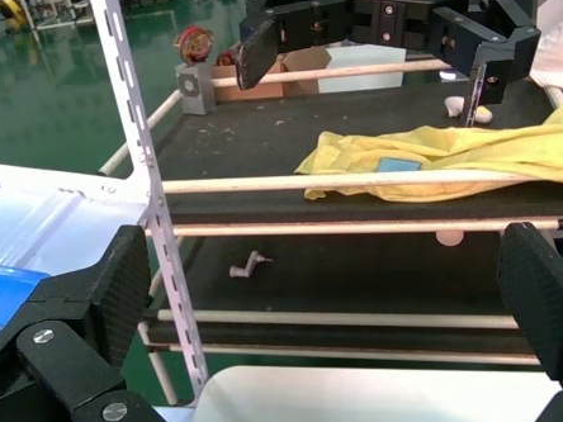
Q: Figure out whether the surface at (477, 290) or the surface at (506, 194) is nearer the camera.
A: the surface at (506, 194)
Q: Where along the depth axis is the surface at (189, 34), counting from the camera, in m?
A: 1.74 m
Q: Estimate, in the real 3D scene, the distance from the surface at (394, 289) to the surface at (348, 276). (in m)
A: 0.15 m
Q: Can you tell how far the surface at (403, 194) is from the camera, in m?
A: 1.19 m
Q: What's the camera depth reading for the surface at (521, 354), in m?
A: 1.45 m
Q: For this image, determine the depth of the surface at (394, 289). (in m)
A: 1.61 m
